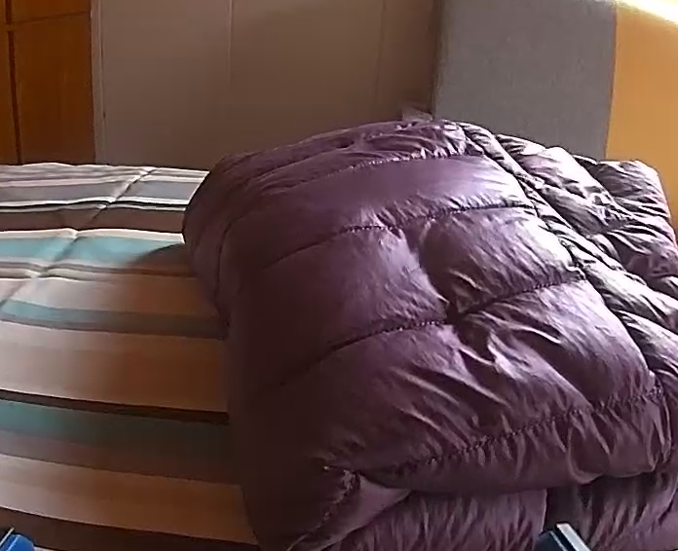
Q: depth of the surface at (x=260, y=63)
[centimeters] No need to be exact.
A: About 147 cm.
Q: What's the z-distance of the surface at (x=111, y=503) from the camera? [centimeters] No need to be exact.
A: About 25 cm.
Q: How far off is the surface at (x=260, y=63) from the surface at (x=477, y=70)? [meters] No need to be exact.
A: About 0.59 m.
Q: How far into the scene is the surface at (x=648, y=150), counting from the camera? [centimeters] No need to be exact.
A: About 114 cm.
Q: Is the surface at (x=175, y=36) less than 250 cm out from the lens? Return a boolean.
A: True
